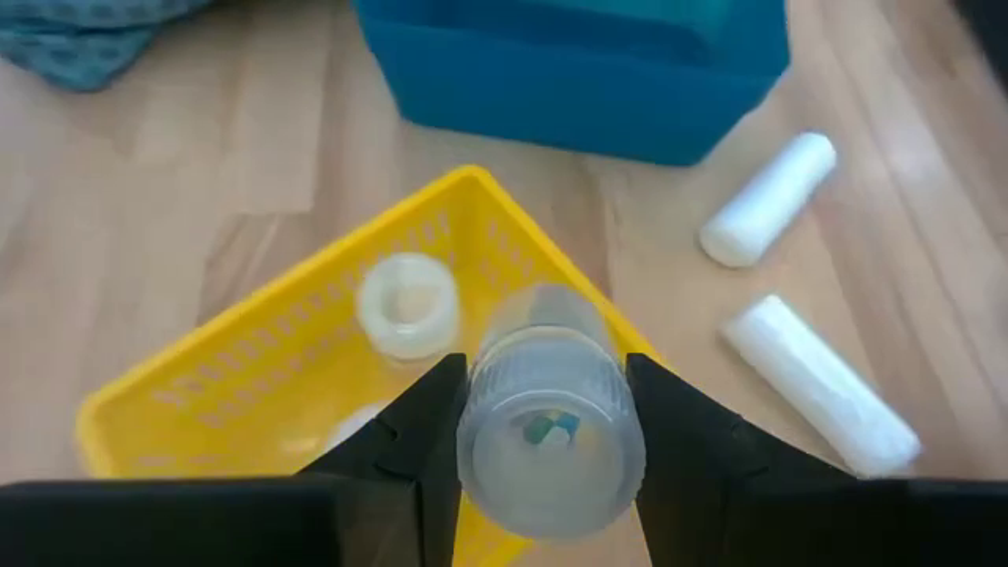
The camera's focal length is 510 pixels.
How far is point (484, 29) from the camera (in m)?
0.301
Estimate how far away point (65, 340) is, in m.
0.218
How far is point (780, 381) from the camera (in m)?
0.206
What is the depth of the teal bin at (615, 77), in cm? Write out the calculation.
Actual size ≈ 16.9 cm
Opposite edges: (388, 82), (774, 82)
Apparent size = 774 - 388 = 386 px
Depth = focal length × actual size / apparent size = 510 × 16.9 / 386 = 22.3 cm
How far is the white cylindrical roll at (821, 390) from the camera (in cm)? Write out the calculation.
Actual size ≈ 2.5 cm
Opposite edges: (801, 411), (846, 366)
Apparent size = √((846 - 801)² + (411 - 366)²) = 64 px
Depth = focal length × actual size / apparent size = 510 × 2.5 / 64 = 19.9 cm
